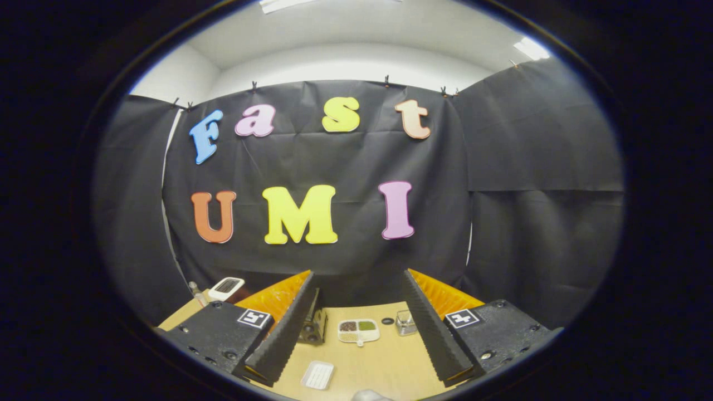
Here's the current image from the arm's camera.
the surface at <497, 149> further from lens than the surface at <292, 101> no
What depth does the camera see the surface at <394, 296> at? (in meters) 0.840
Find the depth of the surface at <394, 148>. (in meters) 0.834
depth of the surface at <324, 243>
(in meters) 0.808
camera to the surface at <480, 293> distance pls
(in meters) 0.685
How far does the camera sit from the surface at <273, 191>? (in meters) 0.788
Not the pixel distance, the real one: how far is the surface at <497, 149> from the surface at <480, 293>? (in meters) 0.861
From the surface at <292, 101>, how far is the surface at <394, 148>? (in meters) 0.635
